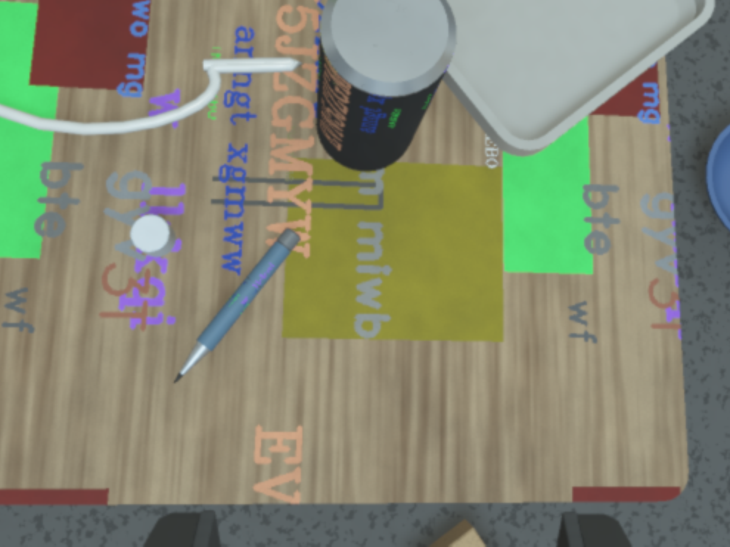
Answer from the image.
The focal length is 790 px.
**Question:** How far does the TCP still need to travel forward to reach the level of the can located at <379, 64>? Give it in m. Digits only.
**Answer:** 0.208

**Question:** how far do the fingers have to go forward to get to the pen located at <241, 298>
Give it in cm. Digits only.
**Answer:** 23.9

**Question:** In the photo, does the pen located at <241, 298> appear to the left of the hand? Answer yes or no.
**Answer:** yes

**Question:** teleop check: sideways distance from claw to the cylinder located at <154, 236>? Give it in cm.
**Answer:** left: 11.7

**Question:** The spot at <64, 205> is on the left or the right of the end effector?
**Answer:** left

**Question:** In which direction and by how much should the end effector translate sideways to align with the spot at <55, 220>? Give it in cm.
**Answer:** left: 17.3

